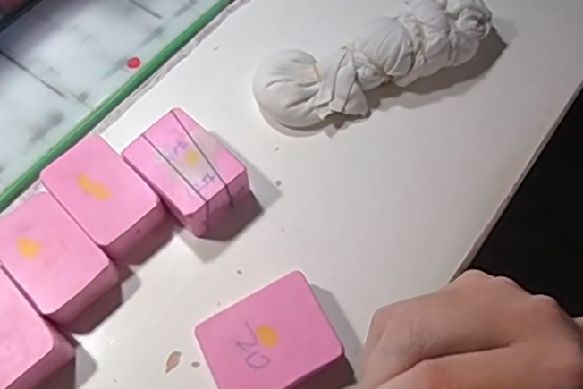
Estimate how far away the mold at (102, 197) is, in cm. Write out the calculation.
Endpoints: (65, 152), (142, 237)
Real size: about 7.3 cm
Size in the image = sqrt((142 - 65)^2 + (237 - 152)^2) = 115 px
Focal length: about 590 px
Distance from the camera = focal length * real size / size in the image = 590 * 7.3 / 115 = 37.5 cm
